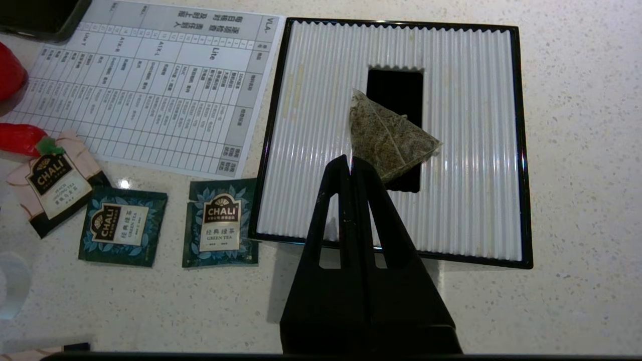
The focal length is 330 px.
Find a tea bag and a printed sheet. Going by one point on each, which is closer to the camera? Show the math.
Tea bag: at (388, 137), depth ≈ 16.6 cm
Printed sheet: at (146, 85), depth ≈ 37.9 cm
Compare the depths: 16.6 < 37.9
Closer: tea bag
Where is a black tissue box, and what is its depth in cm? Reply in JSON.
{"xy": [466, 150], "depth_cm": 16.9}
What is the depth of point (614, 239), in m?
0.286
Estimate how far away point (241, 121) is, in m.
0.355
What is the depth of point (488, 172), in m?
0.165
